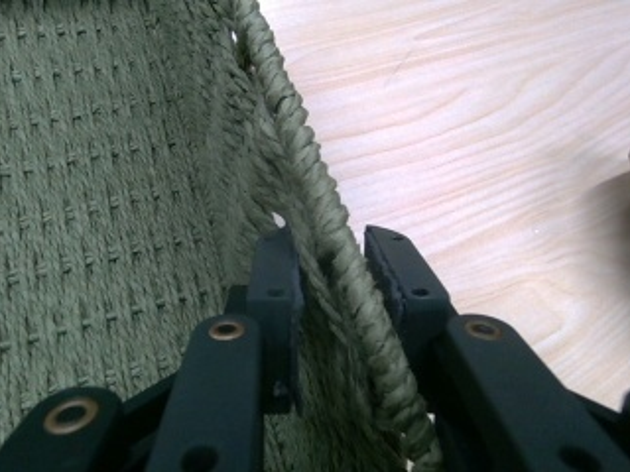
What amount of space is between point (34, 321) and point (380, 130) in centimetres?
19.6

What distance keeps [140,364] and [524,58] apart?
30.5cm

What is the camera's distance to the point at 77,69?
0.709 feet

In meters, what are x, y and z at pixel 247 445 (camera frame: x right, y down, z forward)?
(-0.008, 0.024, 0.049)

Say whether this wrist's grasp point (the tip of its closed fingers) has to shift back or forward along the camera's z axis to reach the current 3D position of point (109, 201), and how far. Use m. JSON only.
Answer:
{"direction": "forward", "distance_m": 0.082}

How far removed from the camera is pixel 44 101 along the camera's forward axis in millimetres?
207

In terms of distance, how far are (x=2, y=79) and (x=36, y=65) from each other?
0.02m

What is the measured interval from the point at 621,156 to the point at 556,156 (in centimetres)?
4.9

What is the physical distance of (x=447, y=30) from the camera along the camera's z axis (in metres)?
0.29

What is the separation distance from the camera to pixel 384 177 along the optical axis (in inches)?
9.14

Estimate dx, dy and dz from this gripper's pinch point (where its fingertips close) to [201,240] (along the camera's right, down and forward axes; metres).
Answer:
(-0.056, -0.005, 0.083)

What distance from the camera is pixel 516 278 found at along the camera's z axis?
8.93 inches

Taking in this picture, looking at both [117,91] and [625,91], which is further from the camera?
[625,91]

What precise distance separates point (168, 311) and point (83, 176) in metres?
0.08

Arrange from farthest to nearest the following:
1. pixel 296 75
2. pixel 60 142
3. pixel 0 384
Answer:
1. pixel 296 75
2. pixel 60 142
3. pixel 0 384

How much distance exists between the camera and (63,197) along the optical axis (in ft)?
0.63

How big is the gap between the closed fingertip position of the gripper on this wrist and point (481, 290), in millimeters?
134

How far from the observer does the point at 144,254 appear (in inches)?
7.49

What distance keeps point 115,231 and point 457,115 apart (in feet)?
0.67

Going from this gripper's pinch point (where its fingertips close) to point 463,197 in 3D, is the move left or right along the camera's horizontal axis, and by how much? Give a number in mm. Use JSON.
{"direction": "right", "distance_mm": 78}

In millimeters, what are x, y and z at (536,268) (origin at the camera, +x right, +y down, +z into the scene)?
(117, 17, 232)

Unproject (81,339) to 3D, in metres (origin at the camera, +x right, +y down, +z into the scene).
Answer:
(-0.098, 0.043, 0.172)

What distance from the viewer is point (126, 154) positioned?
8.09 inches

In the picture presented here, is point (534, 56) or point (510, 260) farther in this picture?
point (534, 56)

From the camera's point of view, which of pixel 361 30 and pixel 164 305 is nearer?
pixel 164 305

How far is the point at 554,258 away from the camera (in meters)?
0.24

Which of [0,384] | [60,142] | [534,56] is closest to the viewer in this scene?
[0,384]
